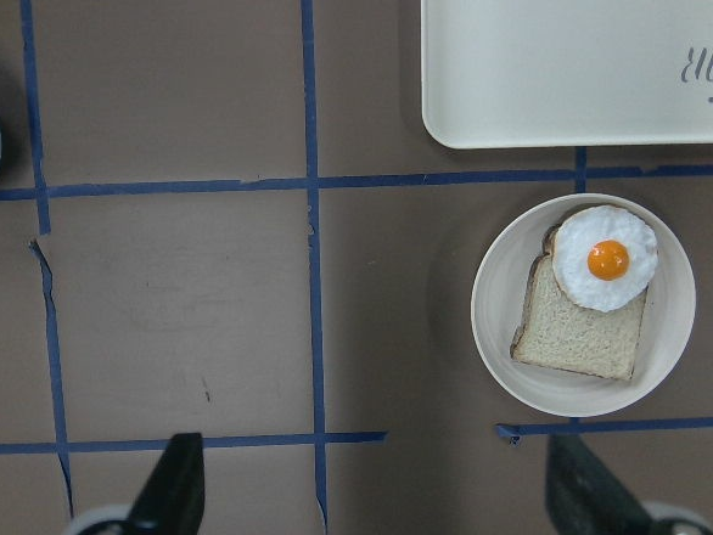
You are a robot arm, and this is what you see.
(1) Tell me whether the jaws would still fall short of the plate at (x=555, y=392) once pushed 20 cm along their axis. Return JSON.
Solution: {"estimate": true}
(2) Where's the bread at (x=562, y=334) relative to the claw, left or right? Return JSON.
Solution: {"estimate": "right"}
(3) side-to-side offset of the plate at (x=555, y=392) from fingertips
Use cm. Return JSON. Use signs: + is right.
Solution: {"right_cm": 19.8}
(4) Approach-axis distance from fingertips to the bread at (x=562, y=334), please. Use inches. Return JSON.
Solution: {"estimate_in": 13.4}
